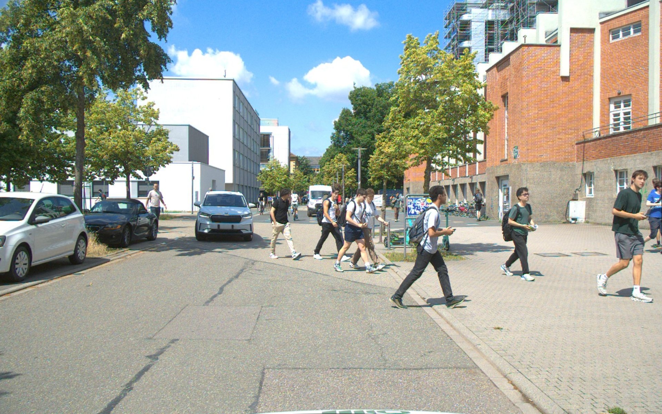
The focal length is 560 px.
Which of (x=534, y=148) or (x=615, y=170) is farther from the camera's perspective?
(x=534, y=148)

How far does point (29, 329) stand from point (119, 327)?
1003 millimetres

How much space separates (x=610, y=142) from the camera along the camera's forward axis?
85.5 feet

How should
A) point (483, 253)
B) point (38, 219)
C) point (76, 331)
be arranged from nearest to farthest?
point (76, 331) < point (38, 219) < point (483, 253)

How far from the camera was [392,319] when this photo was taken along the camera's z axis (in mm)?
7385

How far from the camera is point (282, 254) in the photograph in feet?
51.4

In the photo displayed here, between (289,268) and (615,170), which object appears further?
(615,170)

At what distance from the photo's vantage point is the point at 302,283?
10375 mm

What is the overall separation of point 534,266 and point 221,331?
8.56 meters

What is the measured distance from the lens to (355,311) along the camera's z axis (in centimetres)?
790

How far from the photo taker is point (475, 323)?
7.14m

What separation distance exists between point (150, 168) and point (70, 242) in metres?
22.4

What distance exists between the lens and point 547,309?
7.91 m

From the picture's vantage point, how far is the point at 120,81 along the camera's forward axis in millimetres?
14899

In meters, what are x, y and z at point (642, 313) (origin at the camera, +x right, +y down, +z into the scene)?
(4.15, 1.42, 7.56)

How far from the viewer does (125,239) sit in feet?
51.0

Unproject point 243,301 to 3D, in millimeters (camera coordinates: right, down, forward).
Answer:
(-1401, 1414, 8426)

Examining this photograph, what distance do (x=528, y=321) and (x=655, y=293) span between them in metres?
3.35

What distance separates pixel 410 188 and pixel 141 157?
36290 mm

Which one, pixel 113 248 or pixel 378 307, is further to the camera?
pixel 113 248

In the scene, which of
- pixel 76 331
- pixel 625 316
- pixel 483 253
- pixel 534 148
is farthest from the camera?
pixel 534 148

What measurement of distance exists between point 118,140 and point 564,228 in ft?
82.6

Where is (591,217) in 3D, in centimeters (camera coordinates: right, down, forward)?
(1269, 66, 2766)
